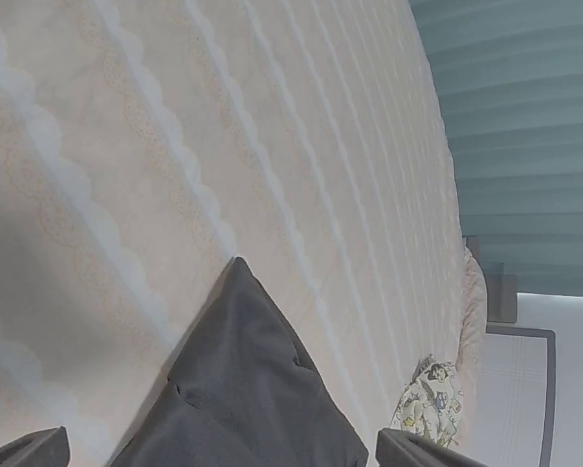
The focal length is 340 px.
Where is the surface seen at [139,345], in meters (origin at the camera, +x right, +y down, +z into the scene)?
(-0.085, 0.063, 0.171)

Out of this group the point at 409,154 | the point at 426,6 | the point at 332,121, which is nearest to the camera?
the point at 332,121

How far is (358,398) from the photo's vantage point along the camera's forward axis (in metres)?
0.442

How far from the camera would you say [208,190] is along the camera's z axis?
226 mm

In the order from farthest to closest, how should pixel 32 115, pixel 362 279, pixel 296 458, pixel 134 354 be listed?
pixel 362 279 → pixel 296 458 → pixel 134 354 → pixel 32 115

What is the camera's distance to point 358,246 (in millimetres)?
440

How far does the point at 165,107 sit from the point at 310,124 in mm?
185

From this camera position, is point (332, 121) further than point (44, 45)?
Yes

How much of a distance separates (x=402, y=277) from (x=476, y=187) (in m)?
1.283

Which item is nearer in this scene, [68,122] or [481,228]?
[68,122]

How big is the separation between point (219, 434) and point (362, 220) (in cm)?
33.0

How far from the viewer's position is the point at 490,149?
1.487 meters

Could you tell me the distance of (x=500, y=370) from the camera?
1.402 metres

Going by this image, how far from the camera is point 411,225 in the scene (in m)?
0.686

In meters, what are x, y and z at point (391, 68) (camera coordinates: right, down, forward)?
(0.212, -0.336, 0.665)

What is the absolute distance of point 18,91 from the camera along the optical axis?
122 mm

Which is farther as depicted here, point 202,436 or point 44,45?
point 202,436

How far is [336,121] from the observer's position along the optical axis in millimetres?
408

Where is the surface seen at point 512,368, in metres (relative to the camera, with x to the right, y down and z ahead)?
(1.058, 0.583, 1.388)

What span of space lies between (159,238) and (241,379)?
111 mm

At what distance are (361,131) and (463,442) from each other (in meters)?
1.355

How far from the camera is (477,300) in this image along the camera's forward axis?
1.339 m

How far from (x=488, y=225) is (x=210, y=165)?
184.5 cm
